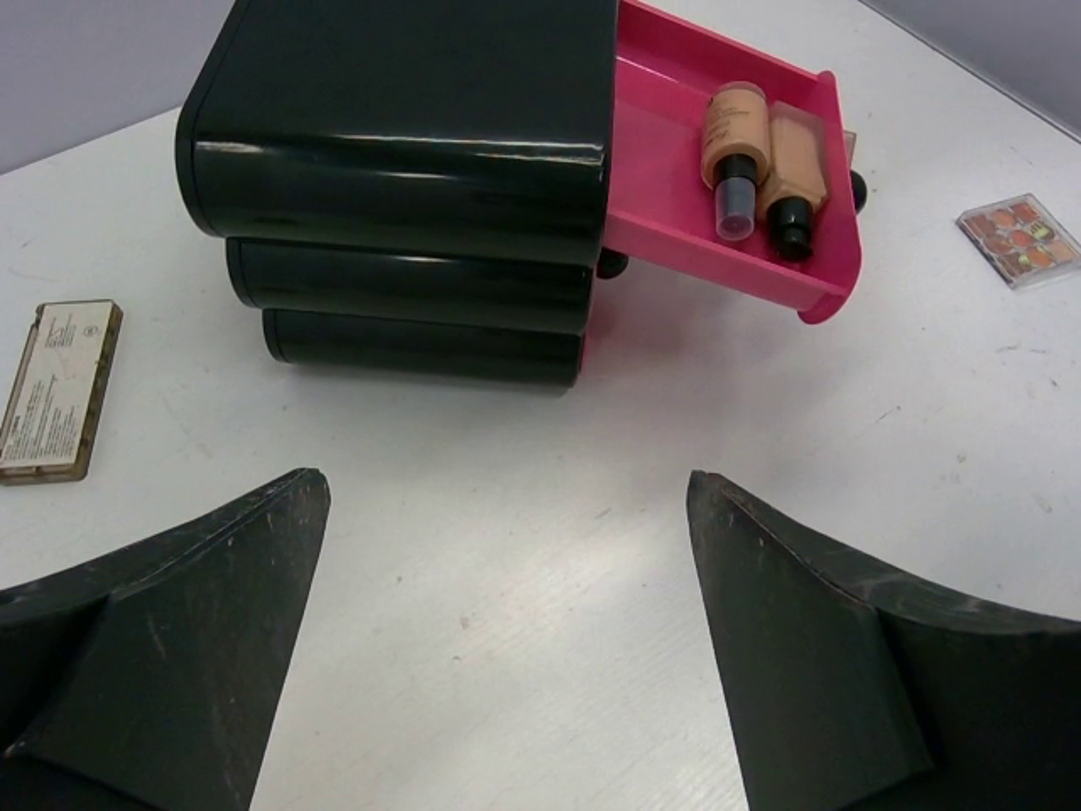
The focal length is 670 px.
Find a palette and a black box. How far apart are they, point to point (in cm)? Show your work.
Palette: pixel (1017, 242), depth: about 50.1 cm
Black box: pixel (397, 152), depth: about 28.7 cm
Offset across the image: about 43.1 cm
Depth offset = 50.1 - 28.7 = 21.4 cm
Distance = sqrt(offset across the image^2 + depth offset^2) = sqrt(43.1^2 + 21.4^2) = 48.1 cm
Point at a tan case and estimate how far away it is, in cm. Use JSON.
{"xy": [59, 389], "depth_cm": 41.6}
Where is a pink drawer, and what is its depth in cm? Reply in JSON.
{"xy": [668, 169], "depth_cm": 36.9}
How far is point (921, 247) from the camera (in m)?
0.504
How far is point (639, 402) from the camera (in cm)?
43.6
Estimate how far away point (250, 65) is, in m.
0.303
